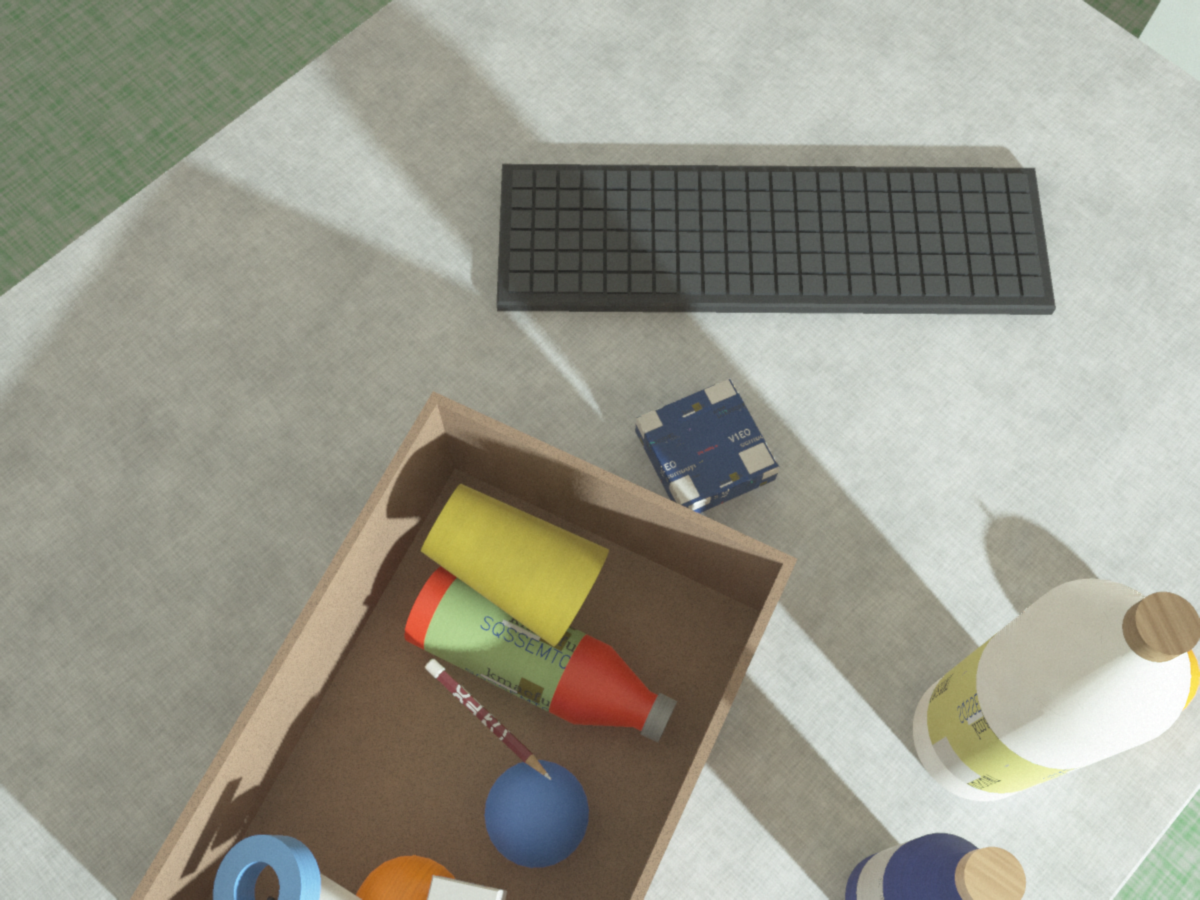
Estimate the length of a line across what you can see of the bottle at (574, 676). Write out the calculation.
True size: about 18.4 cm
Endpoints: (417, 598), (667, 722)
Size in the image = sqrt((667 - 417)^2 + (722 - 598)^2) = 279 px
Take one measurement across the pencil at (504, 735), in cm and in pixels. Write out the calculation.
True size: about 10.9 cm
Endpoints: (428, 662), (550, 779)
Size in the image = sqrt((550 - 428)^2 + (779 - 662)^2) = 169 px
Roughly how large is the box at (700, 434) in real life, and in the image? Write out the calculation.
True size: about 8.3 cm
Endpoints: (684, 397), (729, 499)
Size in the image = sqrt((729 - 684)^2 + (499 - 397)^2) = 111 px
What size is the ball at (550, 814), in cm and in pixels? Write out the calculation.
True size: about 6.5 cm
Endpoints: (485, 814), (588, 814)
Size in the image = 588 - 485 = 103 px
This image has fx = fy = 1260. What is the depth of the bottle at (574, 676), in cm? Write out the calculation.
Depth = focal length * true size / size in the image = 1260 * 18.4 / 279 = 83.1 cm
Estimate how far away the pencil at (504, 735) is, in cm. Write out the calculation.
Depth = focal length * true size / size in the image = 1260 * 10.9 / 169 = 81.3 cm
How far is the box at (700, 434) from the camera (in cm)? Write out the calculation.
Depth = focal length * true size / size in the image = 1260 * 8.3 / 111 = 94.2 cm
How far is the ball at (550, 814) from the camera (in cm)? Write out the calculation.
Depth = focal length * true size / size in the image = 1260 * 6.5 / 103 = 79.5 cm
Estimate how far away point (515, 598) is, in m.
0.790
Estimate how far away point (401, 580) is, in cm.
90.3
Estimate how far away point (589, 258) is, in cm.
98.7
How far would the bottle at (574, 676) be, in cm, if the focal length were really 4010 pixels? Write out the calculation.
Depth = focal length * true size / size in the image = 4010 * 18.4 / 279 = 264.5 cm
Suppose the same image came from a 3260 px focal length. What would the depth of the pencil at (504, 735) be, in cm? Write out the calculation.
Depth = focal length * true size / size in the image = 3260 * 10.9 / 169 = 210.3 cm
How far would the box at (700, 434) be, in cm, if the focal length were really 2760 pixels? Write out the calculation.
Depth = focal length * true size / size in the image = 2760 * 8.3 / 111 = 206.4 cm
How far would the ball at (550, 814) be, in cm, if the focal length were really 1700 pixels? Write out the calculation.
Depth = focal length * true size / size in the image = 1700 * 6.5 / 103 = 107.3 cm
